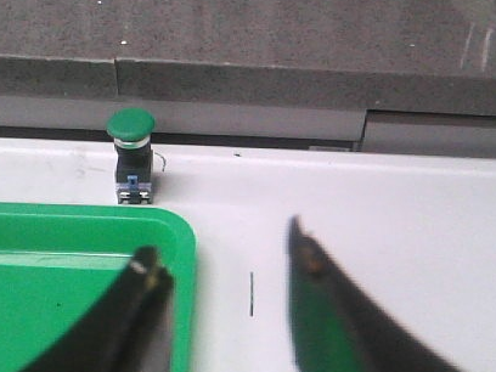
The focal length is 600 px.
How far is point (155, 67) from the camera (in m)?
0.52
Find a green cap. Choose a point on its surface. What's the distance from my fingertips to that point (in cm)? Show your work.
Where the fingertips would meet: pixel (231, 287), depth ≈ 11.7 cm
Green cap: pixel (131, 124), depth ≈ 47.8 cm
Forward = object depth - fingertip depth = 47.8 - 11.7 = 36.1 cm
Right of the fingertips ≈ -7.1 cm
Down from the fingertips ≈ -3.1 cm
Total distance = √(forward² + right² + down²) = √(36.1² + (-7.1)² + (-3.1)²) = 36.9 cm
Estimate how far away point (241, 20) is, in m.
0.58
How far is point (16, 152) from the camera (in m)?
0.56
